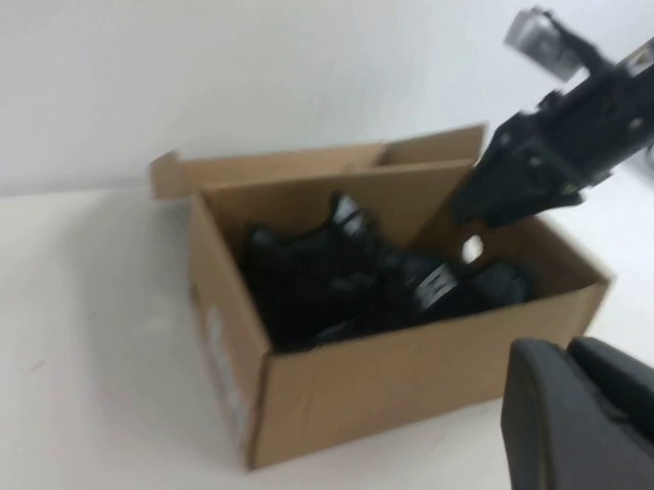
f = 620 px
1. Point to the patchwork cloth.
not in the image
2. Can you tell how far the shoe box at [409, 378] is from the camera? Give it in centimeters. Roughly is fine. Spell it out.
fifty centimetres
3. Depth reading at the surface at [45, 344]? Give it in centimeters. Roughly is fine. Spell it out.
fifty-six centimetres
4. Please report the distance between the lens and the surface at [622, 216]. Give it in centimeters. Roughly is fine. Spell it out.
ninety-one centimetres
